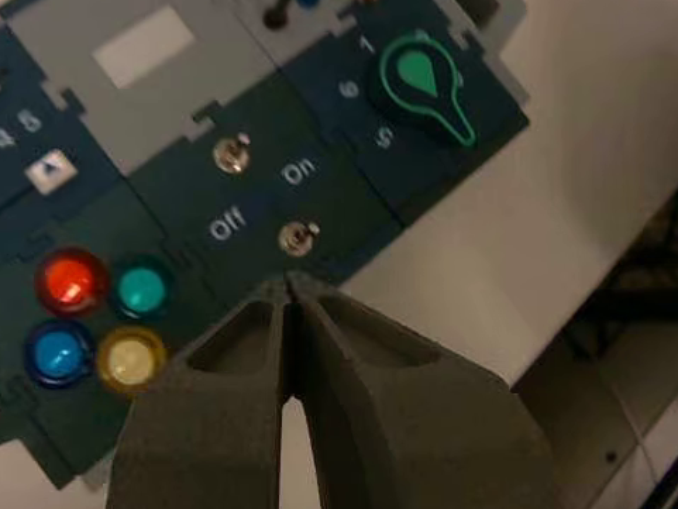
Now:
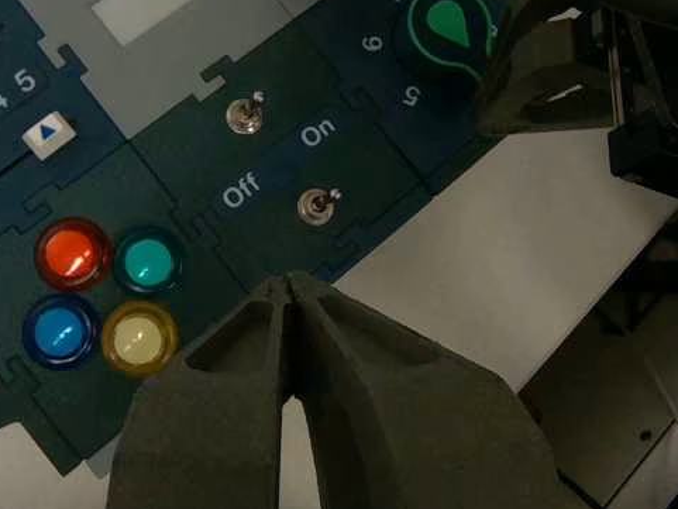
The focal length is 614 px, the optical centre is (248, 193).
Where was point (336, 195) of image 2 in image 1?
[314, 228]
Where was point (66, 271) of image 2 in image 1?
[65, 297]
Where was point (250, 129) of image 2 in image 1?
[235, 167]
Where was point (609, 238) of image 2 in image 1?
[571, 269]
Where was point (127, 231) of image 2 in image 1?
[122, 261]
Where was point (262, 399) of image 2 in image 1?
on the gripper
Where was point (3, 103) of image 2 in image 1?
[9, 142]
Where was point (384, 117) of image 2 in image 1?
[359, 157]
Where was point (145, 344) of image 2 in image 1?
[137, 366]
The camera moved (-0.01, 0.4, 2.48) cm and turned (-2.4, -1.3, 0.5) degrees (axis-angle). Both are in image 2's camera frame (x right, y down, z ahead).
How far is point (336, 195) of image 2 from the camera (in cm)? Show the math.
Same point in image 1: (314, 228)
Lens distortion: small
With the camera's turn undone = (314, 228) rotated by (2.4, 1.3, -0.5) degrees = (328, 202)
Disparity in x = 328 - 336 = -8 px, too small to triangulate
Depth ≈ 28.6 cm
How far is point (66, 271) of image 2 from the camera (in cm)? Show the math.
Same point in image 1: (65, 297)
Lens distortion: small
With the camera's turn undone = (65, 297) rotated by (2.4, 1.3, -0.5) degrees = (82, 272)
Disparity in x = 82 - 66 = 16 px
Pixels from centre = 82 - 248 = -166 px
Depth = (focal length * move right - pixels from centre * move ahead) / disparity = (614 * (-0.01) - (-166) * 2.48) / 16 = (-6.14 - (-411.68)) / 16 = 405.54 / 16 = 25.3 cm
